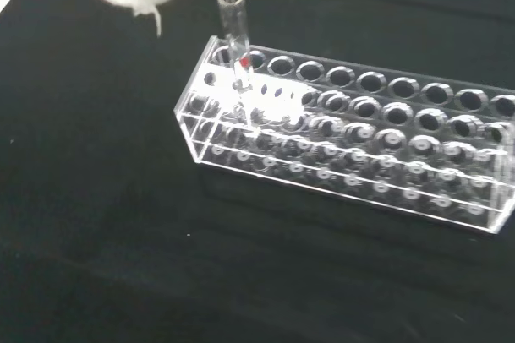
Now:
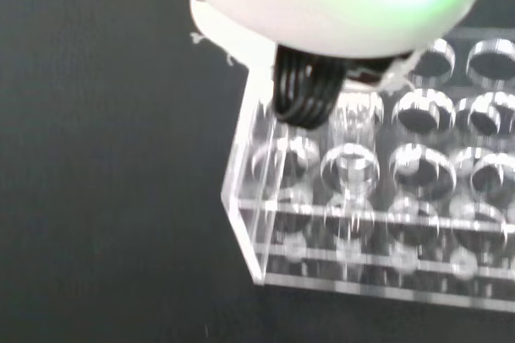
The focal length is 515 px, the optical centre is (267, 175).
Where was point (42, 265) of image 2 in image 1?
[60, 153]
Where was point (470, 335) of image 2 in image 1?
[266, 202]
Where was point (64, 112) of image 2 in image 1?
[78, 69]
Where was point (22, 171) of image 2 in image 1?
[51, 101]
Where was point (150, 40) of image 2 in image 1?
[133, 28]
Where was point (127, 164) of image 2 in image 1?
[110, 103]
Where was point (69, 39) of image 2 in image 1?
[84, 22]
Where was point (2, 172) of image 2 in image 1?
[40, 101]
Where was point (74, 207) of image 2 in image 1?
[79, 124]
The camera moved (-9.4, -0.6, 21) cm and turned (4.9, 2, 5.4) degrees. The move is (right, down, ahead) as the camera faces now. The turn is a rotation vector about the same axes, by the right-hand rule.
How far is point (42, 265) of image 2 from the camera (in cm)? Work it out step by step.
Match in image 1: (60, 153)
Lens distortion: small
Corrected for the turn = (60, 153) rotated by (-4.9, -2, -5.4) degrees = (39, 218)
Disparity in y = 218 - 265 = -47 px
Pixels from centre = 218 - 175 = 43 px
Depth = (focal length * move down - pixels from centre * move ahead) / disparity = (515 * (-0.6) - 43 * 21) / (-47) = (-309 - 903) / (-47) = -1212 / (-47) = 25.8 cm
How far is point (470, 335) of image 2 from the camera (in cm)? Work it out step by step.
Match in image 1: (266, 202)
Lens distortion: small
Corrected for the turn = (266, 202) rotated by (-4.9, -2, -5.4) degrees = (253, 247)
Disparity in x = 253 - 470 = -217 px
Pixels from centre = 253 - 267 = -14 px
Depth = (focal length * move right - pixels from centre * move ahead) / disparity = (515 * (-9.4) - (-14) * 21) / (-217) = (-4841 - (-294)) / (-217) = -4547 / (-217) = 21.0 cm
